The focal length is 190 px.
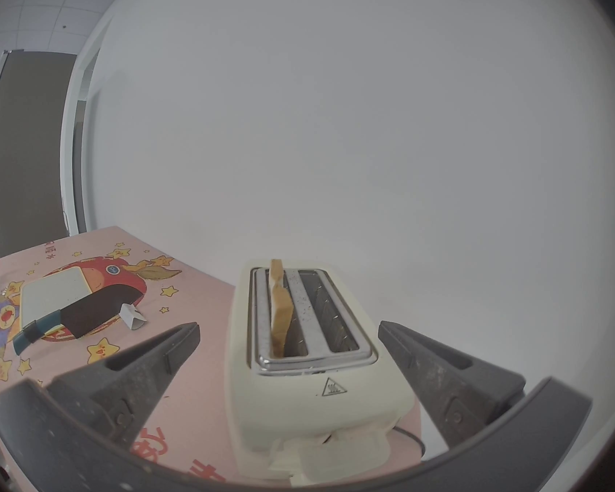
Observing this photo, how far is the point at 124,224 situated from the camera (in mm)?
595

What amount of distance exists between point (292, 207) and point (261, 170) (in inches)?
3.71

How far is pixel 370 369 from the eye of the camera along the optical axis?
0.119 m

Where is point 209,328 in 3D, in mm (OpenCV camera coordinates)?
(-177, 154, 306)

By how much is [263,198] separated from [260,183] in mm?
30

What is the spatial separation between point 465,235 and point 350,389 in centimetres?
29.3

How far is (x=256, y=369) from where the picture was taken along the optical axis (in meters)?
0.105

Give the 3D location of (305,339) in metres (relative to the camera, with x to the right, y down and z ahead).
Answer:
(0.000, 0.071, 0.136)

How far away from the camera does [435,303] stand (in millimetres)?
306

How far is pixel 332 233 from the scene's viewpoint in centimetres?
32.4

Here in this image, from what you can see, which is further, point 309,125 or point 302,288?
point 309,125

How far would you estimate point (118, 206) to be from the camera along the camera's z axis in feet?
1.920

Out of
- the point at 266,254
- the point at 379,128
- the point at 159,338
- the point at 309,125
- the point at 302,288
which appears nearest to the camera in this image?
the point at 159,338

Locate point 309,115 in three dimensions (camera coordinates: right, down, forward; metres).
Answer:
(0.006, -0.223, 0.280)

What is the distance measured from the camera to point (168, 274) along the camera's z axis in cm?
41.6

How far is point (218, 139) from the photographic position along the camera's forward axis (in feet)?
1.129

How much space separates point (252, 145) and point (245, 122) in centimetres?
5.3

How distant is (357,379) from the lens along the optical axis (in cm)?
11.0

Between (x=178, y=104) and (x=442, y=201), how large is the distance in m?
0.639

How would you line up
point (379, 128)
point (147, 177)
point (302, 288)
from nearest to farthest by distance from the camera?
point (302, 288)
point (379, 128)
point (147, 177)

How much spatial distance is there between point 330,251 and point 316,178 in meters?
0.128

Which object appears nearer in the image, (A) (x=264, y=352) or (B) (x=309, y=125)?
(A) (x=264, y=352)

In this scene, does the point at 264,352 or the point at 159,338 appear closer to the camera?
the point at 159,338
